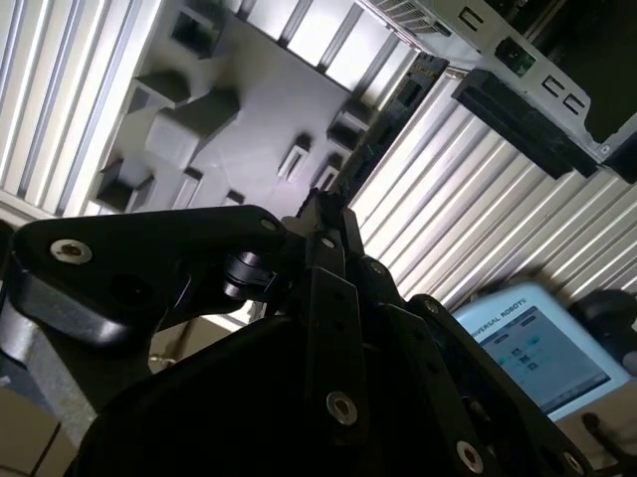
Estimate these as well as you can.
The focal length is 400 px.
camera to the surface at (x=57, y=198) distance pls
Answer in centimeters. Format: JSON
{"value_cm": 41.4}

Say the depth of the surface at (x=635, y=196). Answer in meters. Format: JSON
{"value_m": 0.394}

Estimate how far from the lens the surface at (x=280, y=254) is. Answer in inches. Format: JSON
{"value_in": 4.2}

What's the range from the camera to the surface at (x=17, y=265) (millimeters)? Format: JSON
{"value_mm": 65}

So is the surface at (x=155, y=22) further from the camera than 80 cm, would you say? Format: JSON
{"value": false}

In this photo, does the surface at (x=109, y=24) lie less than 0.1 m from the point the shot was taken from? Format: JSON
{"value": false}

